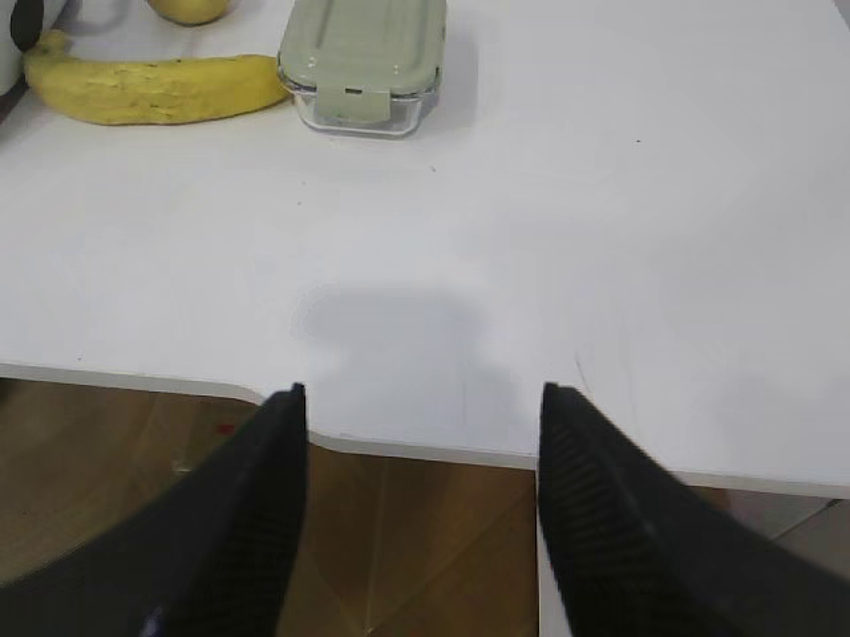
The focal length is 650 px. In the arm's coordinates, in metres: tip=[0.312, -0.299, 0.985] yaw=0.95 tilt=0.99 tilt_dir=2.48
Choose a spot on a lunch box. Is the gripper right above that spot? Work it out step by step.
Lunch box: pixel (361, 61)
Going straight down, the gripper lands at: (387, 596)
Gap right in the image ~ -0.023 m
Gap up in the image ~ 0.306 m
Image right, in the arm's axes = (cos(yaw), sin(yaw)) = (cos(0.95), sin(0.95)) = (0.582, 0.813)
Image up, in the arm's axes = (-sin(yaw), cos(yaw)) = (-0.813, 0.582)
Move = gap right * image right + gap up * image up = -0.023 * (0.582, 0.813) + 0.306 * (-0.813, 0.582) = (-0.262, 0.159) m
Target = tip + move = (0.312, -0.299) + (-0.262, 0.159) = (0.050, -0.140) m
Length of the move = sqrt((-0.262)**2 + 0.159**2) = 0.306 m
Lined up (within 0.02 m)? 0.306 >= 0.02, so no
